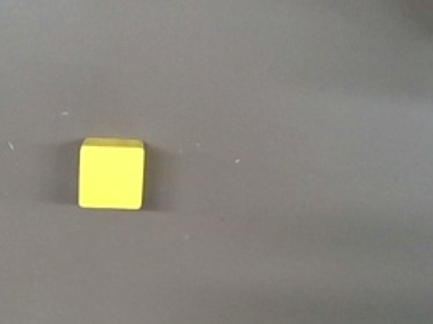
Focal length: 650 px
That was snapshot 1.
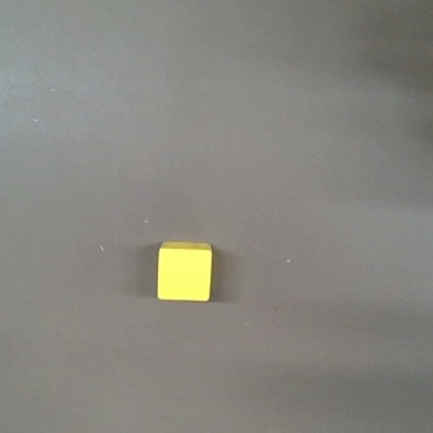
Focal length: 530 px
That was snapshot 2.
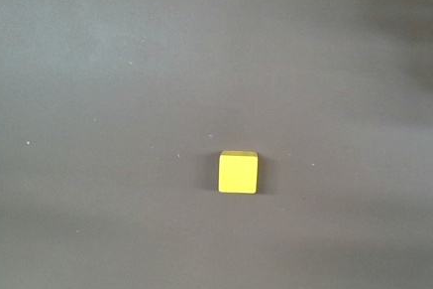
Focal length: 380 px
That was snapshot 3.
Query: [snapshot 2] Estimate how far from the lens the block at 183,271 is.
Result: 19.7in.
